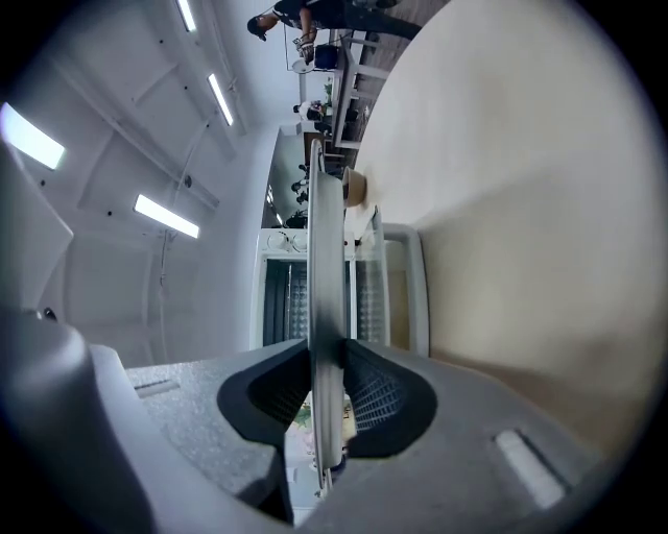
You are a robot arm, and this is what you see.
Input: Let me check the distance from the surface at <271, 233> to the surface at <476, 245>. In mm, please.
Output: 383
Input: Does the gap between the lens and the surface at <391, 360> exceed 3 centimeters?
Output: yep
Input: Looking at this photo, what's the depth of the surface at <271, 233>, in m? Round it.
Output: 0.37
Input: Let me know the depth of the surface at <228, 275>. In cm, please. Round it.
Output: 319
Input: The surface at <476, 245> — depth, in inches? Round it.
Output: 3
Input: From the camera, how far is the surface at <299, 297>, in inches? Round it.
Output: 15
